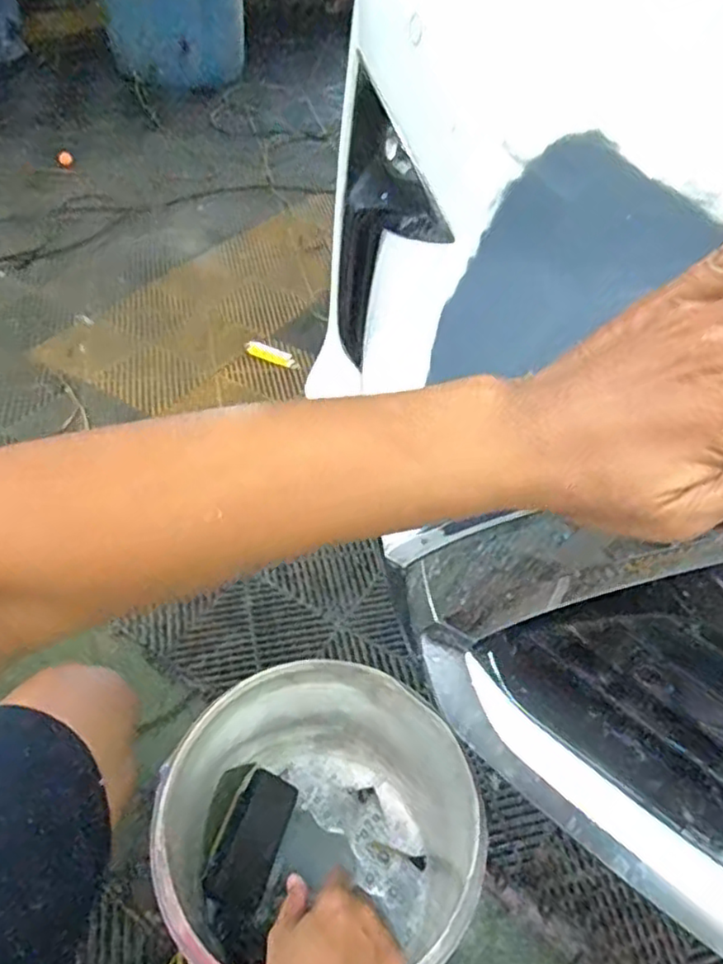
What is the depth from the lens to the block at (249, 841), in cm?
78.7
